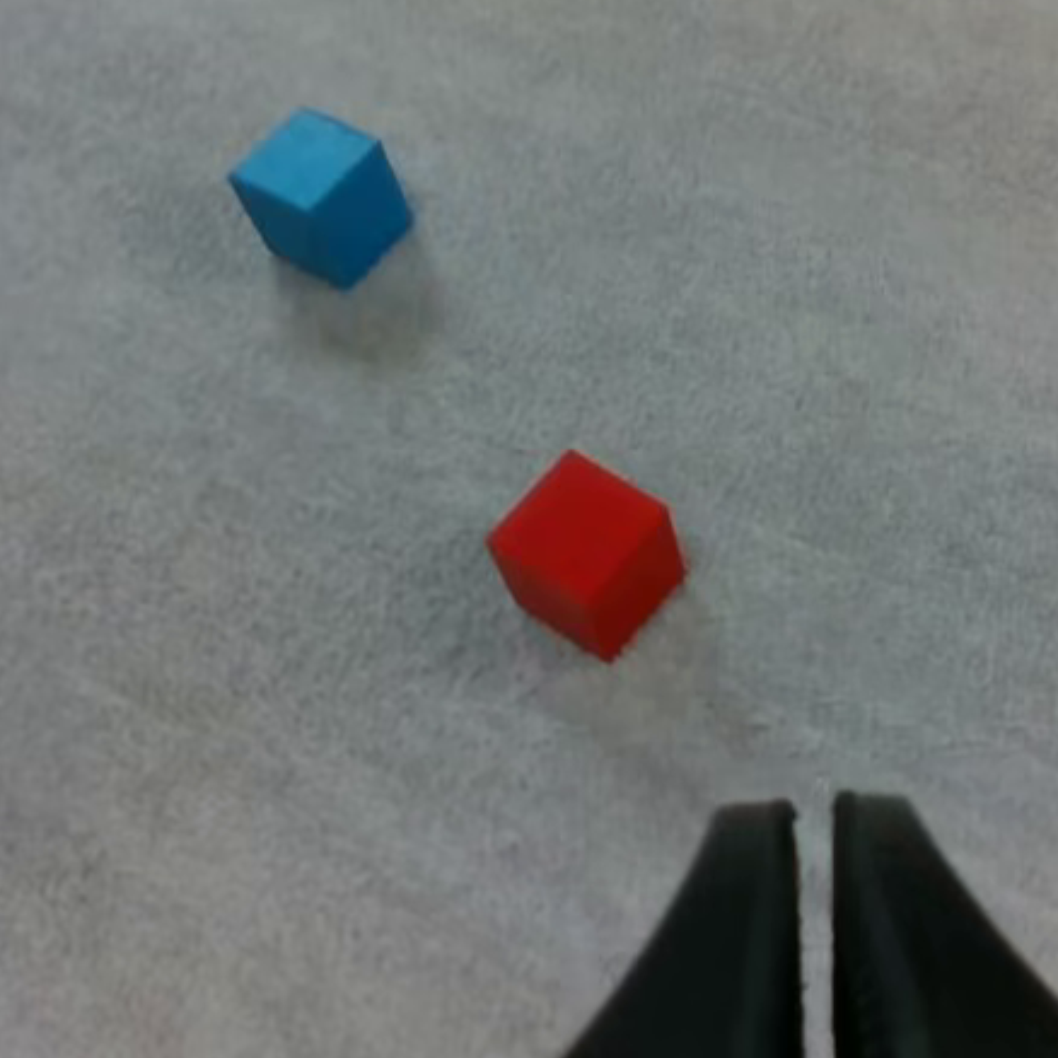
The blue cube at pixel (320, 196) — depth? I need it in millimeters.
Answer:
512 millimeters
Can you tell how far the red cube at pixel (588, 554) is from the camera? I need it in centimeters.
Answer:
42.1 centimeters
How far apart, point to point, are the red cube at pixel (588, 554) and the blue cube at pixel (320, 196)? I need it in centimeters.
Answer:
18.6 centimeters
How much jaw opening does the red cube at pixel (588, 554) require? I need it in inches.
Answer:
2.1 inches
